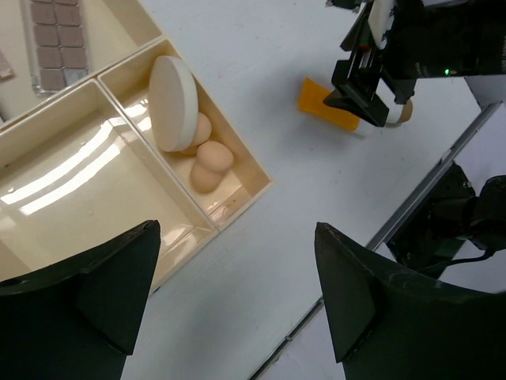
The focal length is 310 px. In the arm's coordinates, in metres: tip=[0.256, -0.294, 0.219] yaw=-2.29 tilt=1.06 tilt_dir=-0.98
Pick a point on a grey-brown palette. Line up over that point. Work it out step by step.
Grey-brown palette: at (55, 38)
Spot straight below the gripper: (167, 229)
Offset right in the picture ≈ -0.113 m
Offset up in the picture ≈ 0.179 m
Picture right, in the arm's axes = (cos(yaw), sin(yaw)) = (cos(-2.29), sin(-2.29)) = (-0.659, -0.752)
Picture up, in the arm's axes = (-sin(yaw), cos(yaw)) = (0.752, -0.659)
Move = offset right × picture right + offset up × picture up = -0.113 × (-0.659, -0.752) + 0.179 × (0.752, -0.659) = (0.209, -0.033) m
Goal = tip + move = (0.256, -0.294) + (0.209, -0.033) = (0.465, -0.327) m
Distance to move = √(0.209² + (-0.033)²) = 0.212 m
Lined up already (within 0.02 m)? 0.212 ≥ 0.02, so no
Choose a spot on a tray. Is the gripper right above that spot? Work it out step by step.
Tray: at (251, 162)
Spot straight below the gripper: (167, 229)
Offset right in the picture ≈ 0.071 m
Offset up in the picture ≈ 0.066 m
Picture right, in the arm's axes = (cos(yaw), sin(yaw)) = (cos(-2.29), sin(-2.29)) = (-0.659, -0.752)
Picture up, in the arm's axes = (-sin(yaw), cos(yaw)) = (0.752, -0.659)
Move = offset right × picture right + offset up × picture up = 0.071 × (-0.659, -0.752) + 0.066 × (0.752, -0.659) = (0.003, -0.097) m
Goal = tip + move = (0.256, -0.294) + (0.003, -0.097) = (0.259, -0.391) m
Distance to move = √(0.003² + (-0.097)²) = 0.097 m
Lined up (within 0.02 m)? 0.097 ≥ 0.02, so no
